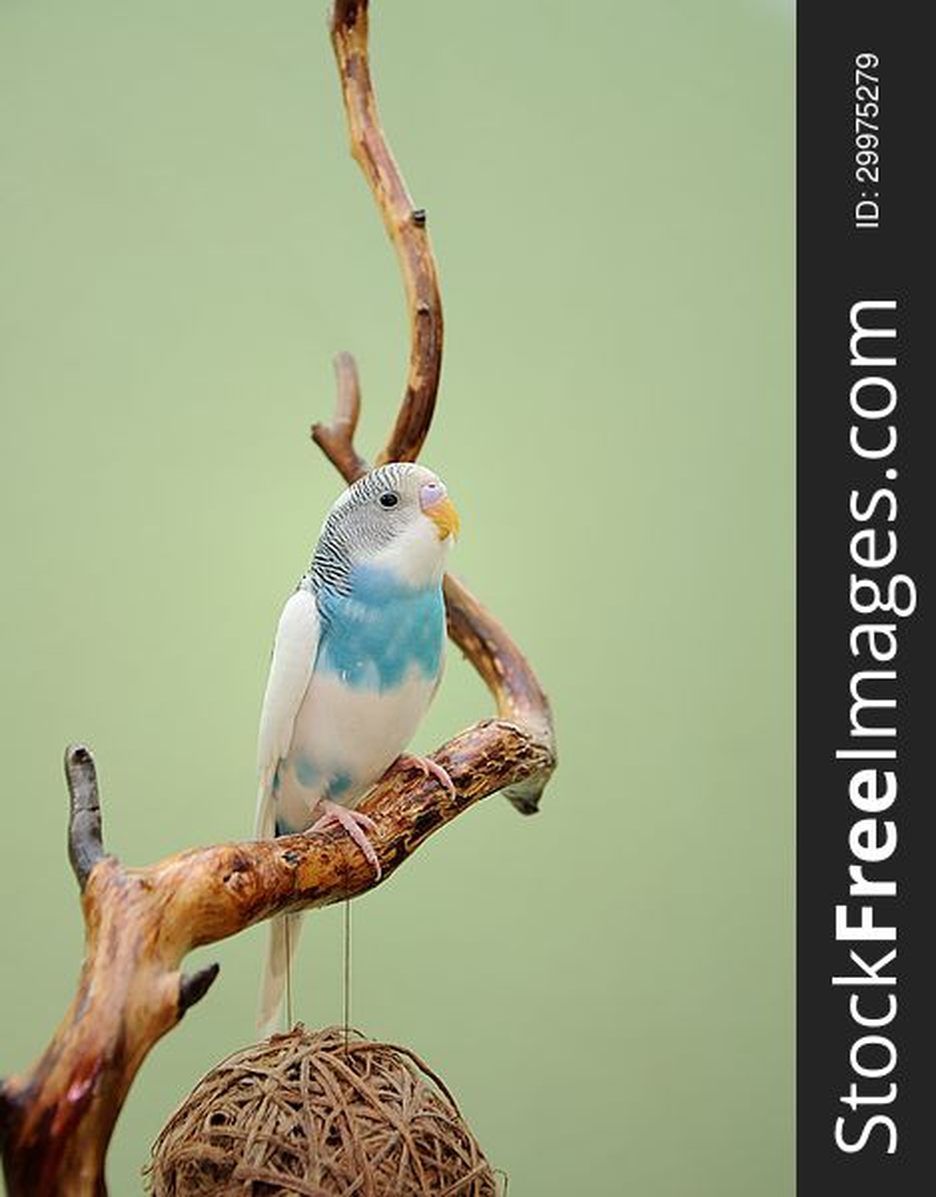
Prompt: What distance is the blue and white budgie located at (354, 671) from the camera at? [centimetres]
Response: 61.1 cm

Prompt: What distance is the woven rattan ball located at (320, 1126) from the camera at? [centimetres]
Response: 54.4 cm

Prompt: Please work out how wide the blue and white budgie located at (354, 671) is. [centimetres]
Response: 5.3 cm

